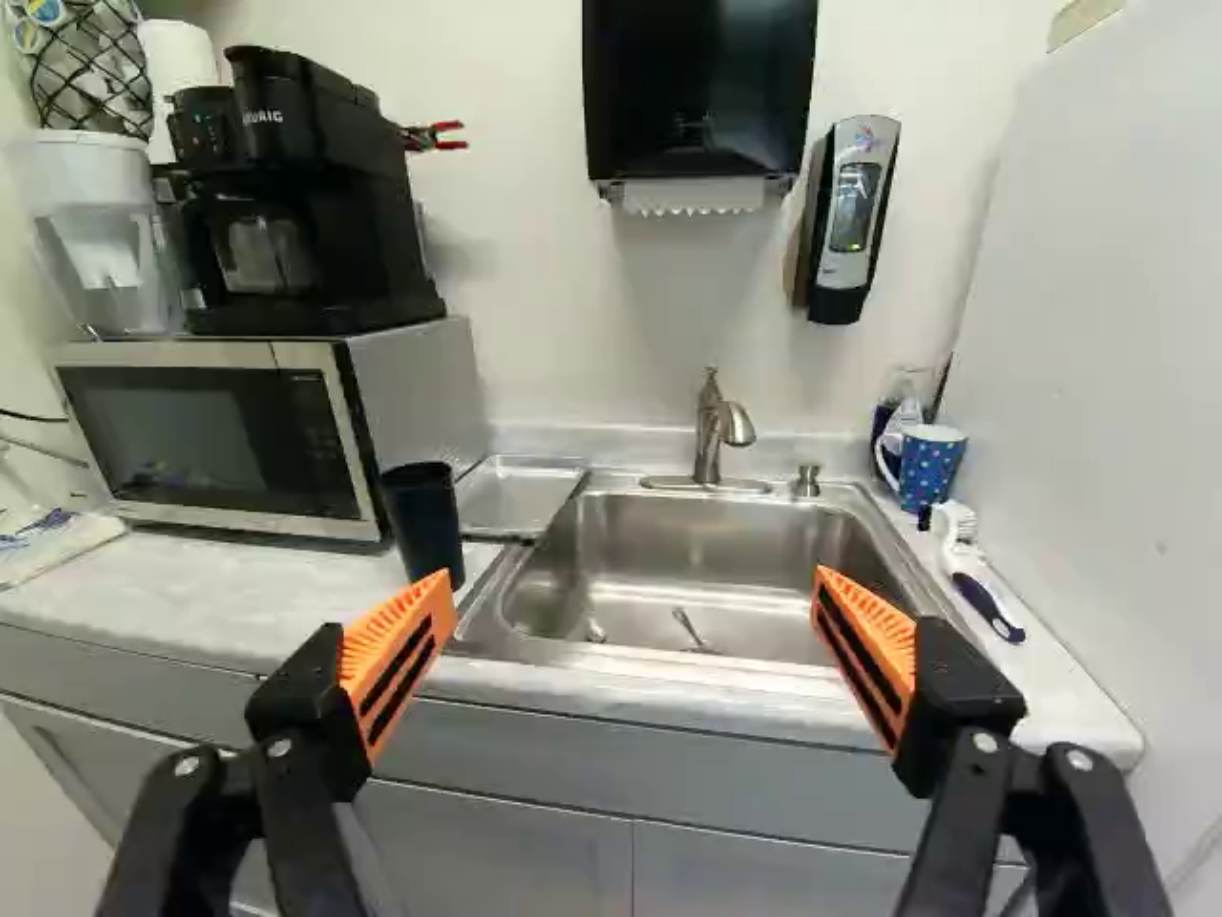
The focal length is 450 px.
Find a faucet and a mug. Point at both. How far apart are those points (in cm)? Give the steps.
Faucet: pixel (722, 421), depth ≈ 67.7 cm
Mug: pixel (936, 447), depth ≈ 72.0 cm
Difference in the image plane ≈ 35.3 cm
Depth difference = 72.0 − 67.7 = 4.3 cm
Total distance = √(difference in the image plane² + depth difference²) = √(35.3² + 4.3²) = 35.6 cm
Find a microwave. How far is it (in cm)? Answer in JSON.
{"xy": [264, 434], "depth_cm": 61.9}
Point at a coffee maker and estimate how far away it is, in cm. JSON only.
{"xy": [291, 182], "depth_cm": 59.2}
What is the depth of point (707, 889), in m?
0.582
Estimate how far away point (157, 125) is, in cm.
63.5
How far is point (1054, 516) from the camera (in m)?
0.526
